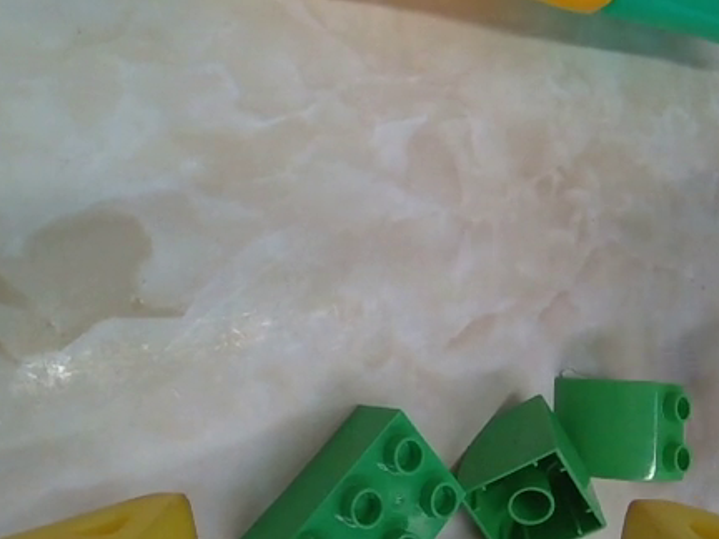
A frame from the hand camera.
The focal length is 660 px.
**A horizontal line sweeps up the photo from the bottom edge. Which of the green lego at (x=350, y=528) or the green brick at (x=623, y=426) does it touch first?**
the green lego

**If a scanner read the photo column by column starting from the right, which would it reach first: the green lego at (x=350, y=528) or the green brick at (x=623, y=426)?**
the green brick

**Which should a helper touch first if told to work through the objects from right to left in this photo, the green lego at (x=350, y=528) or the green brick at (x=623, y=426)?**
the green brick

